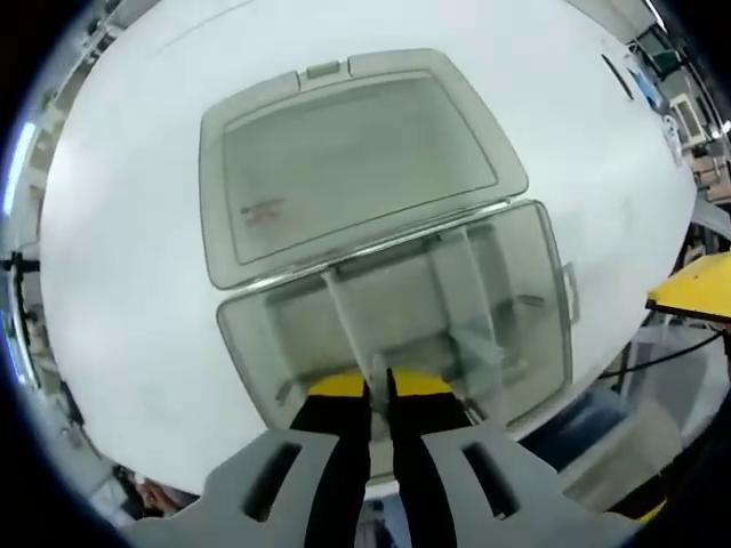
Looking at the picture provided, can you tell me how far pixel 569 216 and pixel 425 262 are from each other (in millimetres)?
135

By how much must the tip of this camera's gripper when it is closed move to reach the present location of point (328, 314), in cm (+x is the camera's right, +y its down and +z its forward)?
(-2.5, -2.2, 1.2)

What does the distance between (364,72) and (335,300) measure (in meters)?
0.15

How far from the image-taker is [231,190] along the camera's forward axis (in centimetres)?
11.0

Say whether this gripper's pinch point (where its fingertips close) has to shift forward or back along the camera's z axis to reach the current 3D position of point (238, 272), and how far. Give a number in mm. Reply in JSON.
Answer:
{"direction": "back", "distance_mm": 20}

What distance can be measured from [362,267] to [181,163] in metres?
0.16

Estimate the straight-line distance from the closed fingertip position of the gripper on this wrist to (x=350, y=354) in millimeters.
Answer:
18

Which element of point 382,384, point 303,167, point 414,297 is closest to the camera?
point 382,384

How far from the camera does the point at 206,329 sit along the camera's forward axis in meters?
0.13

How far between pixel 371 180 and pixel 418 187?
2.5cm

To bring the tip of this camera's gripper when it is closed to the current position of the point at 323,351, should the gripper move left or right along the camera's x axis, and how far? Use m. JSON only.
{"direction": "left", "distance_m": 0.028}

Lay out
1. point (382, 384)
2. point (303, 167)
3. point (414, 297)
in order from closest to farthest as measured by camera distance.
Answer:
point (382, 384), point (303, 167), point (414, 297)

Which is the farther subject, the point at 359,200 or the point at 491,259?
the point at 491,259

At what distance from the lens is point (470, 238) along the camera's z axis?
14.2 centimetres

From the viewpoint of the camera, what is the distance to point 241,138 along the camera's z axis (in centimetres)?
11.6

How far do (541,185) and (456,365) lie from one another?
0.483 feet

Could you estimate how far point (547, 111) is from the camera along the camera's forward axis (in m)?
0.15

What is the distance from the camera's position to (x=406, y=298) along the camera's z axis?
139 millimetres

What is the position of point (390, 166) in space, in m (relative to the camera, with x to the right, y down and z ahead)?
(0.008, -0.054, 0.125)

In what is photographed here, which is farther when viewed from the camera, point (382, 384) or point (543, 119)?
point (543, 119)

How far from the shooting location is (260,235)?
110 mm

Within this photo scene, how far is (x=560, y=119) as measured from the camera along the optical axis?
152 millimetres

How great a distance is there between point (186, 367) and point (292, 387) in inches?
3.53

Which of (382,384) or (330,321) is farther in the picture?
(330,321)

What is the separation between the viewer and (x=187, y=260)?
129mm

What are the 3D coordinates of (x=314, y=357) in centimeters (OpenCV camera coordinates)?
(-3.7, 5.5, 13.5)

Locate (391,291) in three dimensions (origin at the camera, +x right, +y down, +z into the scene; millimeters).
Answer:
(9, 15, 139)
